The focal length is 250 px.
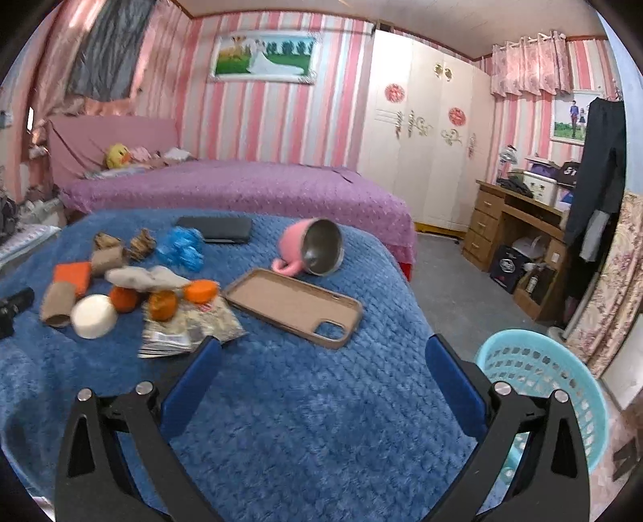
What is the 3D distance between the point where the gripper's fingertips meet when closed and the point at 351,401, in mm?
85

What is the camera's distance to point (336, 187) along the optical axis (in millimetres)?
1173

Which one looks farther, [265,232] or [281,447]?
[265,232]

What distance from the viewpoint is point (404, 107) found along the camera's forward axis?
2.027 metres

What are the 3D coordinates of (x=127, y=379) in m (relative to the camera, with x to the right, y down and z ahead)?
(-0.161, 0.096, 0.141)

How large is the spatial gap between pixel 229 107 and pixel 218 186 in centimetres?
217.6

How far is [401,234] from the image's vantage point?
1085 mm

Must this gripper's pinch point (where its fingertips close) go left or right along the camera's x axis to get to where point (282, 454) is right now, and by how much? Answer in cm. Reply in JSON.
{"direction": "left", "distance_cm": 2.7}

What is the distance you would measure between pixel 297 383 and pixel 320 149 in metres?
2.961

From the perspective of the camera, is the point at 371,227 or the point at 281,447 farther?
the point at 371,227

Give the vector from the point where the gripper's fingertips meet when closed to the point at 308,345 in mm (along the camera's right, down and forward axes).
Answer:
(-14, 41, 95)

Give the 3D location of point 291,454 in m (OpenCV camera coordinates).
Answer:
(-0.021, 0.126, 0.127)

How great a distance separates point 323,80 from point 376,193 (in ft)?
7.136

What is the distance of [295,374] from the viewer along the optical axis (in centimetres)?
19.0

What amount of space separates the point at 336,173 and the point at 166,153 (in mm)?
2034

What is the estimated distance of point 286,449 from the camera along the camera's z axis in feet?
0.426

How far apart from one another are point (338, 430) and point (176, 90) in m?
3.641

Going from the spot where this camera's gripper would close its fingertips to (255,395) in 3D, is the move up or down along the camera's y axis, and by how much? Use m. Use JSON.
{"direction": "down", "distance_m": 0.064}

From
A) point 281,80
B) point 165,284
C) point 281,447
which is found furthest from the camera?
point 281,80

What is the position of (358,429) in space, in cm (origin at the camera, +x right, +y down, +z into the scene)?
(2.6, 12.0, 14.9)

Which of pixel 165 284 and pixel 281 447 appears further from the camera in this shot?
pixel 165 284

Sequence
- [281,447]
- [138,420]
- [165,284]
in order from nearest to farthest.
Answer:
[138,420] < [281,447] < [165,284]

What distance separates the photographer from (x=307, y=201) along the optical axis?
1019 mm

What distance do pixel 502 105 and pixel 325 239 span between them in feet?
10.488

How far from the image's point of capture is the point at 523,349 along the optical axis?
0.263 metres

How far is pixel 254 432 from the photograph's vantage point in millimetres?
137

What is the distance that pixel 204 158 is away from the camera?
8.735ft
